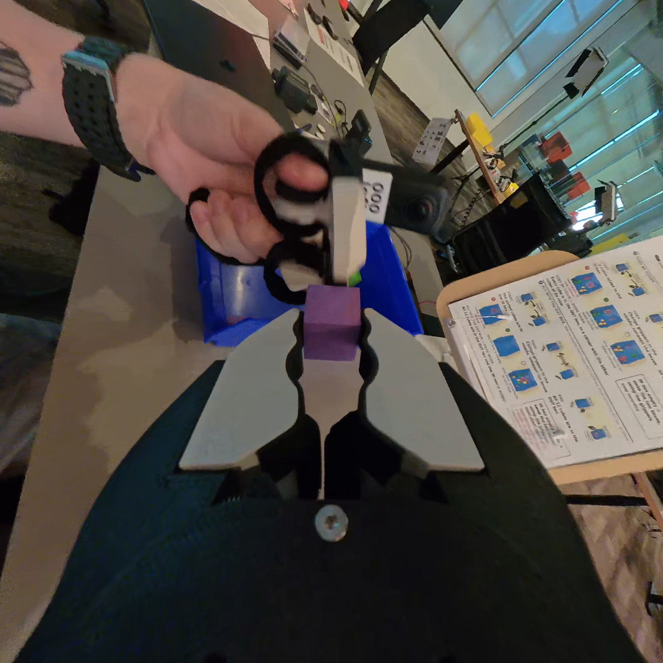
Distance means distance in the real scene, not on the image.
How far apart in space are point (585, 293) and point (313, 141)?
0.507 m

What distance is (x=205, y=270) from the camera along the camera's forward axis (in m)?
0.304

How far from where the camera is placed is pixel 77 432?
225 mm

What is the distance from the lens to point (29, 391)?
0.316m

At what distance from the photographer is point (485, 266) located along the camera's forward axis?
6.642 feet

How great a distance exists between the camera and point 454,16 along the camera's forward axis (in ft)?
12.766

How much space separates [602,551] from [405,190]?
13.048ft

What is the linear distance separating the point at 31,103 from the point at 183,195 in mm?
104

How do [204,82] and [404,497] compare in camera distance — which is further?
[204,82]

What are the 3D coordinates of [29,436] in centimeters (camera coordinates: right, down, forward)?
(-34.2, 11.9, 31.5)

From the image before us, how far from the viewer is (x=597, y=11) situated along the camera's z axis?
161.07 inches

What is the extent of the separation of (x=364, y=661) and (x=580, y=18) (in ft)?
23.774

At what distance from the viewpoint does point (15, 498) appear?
324 millimetres

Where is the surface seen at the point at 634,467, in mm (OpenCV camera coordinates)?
(412, 184, 378)

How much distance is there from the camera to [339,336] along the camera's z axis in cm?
12.6

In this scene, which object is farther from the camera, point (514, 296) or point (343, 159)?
point (514, 296)

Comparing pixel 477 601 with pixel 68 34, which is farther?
pixel 68 34

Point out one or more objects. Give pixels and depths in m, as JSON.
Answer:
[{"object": "printed picture sheet", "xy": [556, 358], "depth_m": 0.431}, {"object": "purple cube", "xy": [332, 330], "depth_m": 0.122}, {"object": "grey table", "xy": [125, 358], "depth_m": 0.264}, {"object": "blue bin", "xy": [391, 287], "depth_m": 0.464}]
